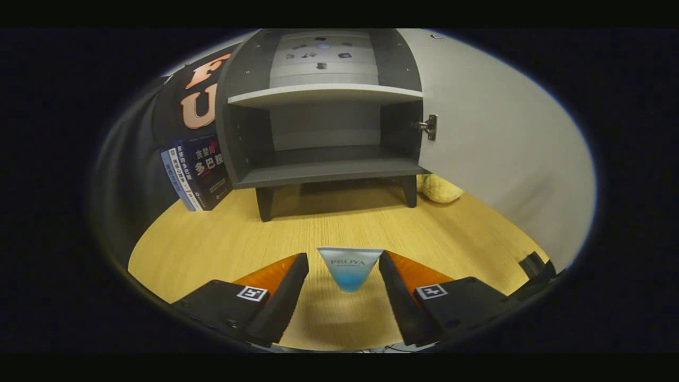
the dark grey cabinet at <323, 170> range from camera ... 36.3 cm.
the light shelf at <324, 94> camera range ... 32.1 cm.
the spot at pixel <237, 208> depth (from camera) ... 43.2 cm.
